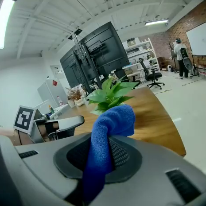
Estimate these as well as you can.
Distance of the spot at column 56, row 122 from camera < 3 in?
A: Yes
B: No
B: No

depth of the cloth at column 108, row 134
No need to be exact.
4 in

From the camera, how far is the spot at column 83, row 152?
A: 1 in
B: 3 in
B: 3 in

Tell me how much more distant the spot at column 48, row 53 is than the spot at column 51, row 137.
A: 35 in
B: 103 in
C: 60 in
C: 60 in

